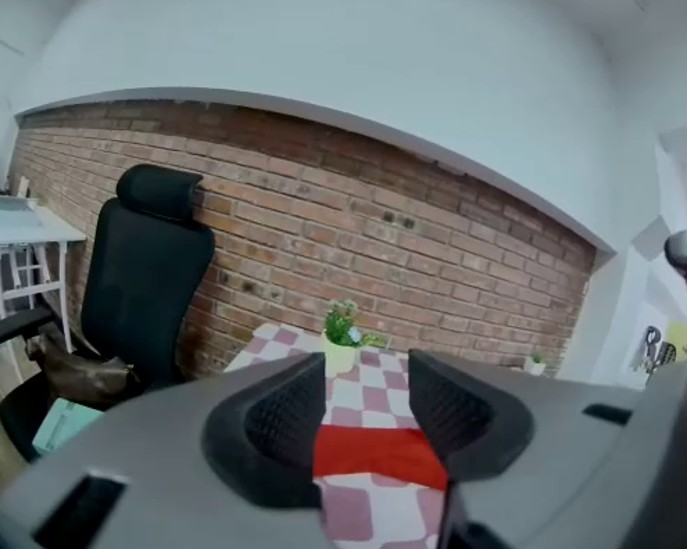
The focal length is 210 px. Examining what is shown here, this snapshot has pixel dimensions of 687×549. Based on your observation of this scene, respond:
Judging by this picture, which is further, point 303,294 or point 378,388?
point 303,294

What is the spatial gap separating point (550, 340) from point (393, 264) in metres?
0.896

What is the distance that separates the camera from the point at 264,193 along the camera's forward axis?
644mm

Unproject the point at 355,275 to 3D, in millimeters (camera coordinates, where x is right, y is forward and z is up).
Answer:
(40, 682, -3)

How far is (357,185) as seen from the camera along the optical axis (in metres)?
0.633

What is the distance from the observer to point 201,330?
0.727 metres

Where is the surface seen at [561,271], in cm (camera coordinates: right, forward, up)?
(97.7, 66.5, -1.2)

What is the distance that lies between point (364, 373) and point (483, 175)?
2.297ft

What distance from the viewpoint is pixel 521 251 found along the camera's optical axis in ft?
2.154

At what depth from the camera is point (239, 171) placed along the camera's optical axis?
632 mm

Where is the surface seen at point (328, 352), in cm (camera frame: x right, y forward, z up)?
(-4.0, 52.6, -19.9)

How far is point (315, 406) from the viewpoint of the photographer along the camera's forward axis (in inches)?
3.53

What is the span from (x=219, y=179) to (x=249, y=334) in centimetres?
54.8

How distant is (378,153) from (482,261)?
0.535 m

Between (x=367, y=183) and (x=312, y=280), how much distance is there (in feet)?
1.184

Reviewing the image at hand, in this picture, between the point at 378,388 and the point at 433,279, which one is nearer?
the point at 378,388

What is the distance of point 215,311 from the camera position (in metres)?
0.712

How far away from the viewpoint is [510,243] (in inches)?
25.69

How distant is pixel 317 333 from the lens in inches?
28.12

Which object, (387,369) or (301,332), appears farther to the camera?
(301,332)

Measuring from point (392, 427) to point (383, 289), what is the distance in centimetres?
41.1
